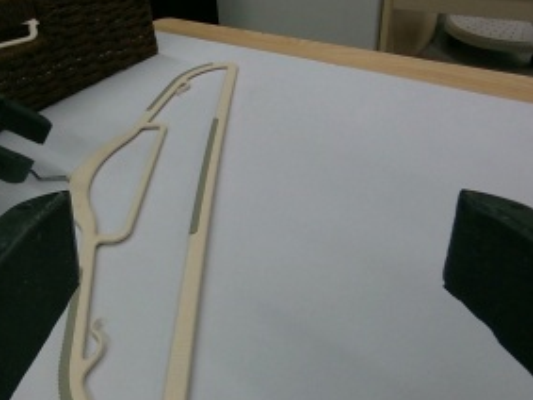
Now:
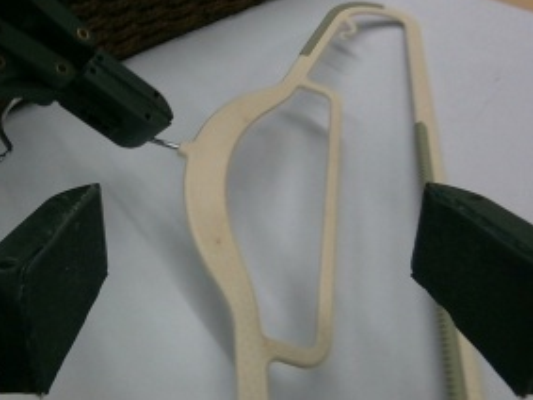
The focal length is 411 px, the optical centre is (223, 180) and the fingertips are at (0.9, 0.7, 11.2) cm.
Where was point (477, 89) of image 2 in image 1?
[242, 101]
